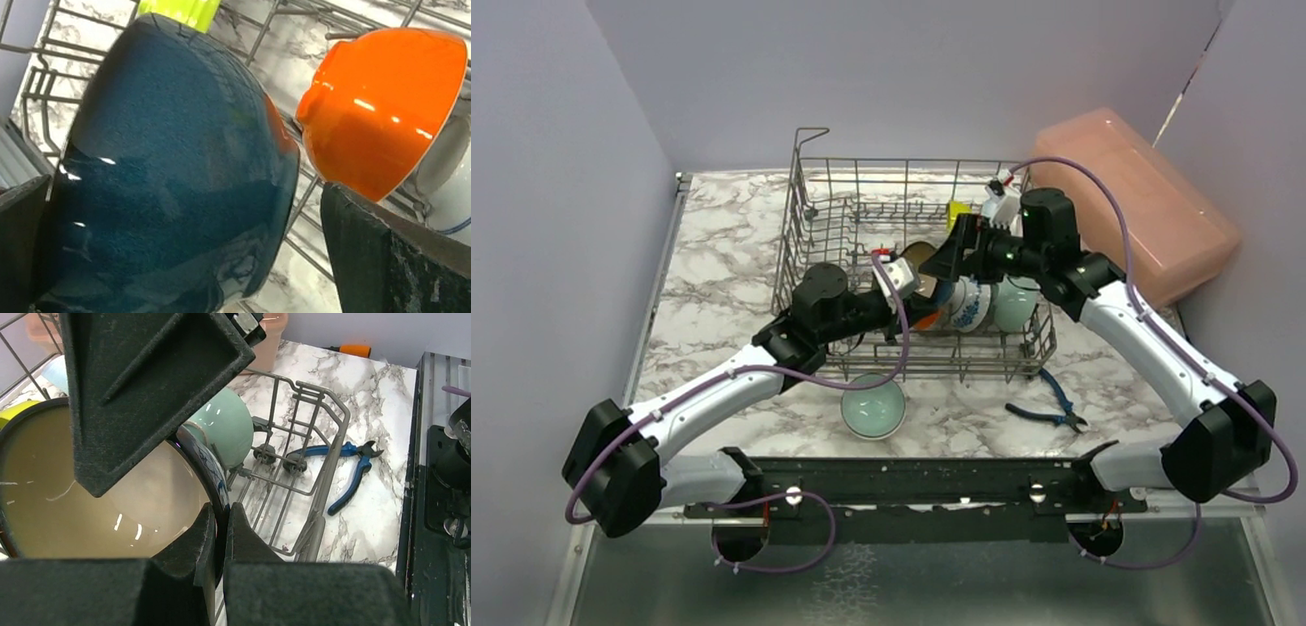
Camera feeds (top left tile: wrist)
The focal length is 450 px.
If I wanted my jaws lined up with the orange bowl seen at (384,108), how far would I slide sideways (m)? Right: 0.099 m
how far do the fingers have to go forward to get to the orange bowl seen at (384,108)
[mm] Approximately 77 mm
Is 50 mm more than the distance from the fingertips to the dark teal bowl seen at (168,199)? Yes
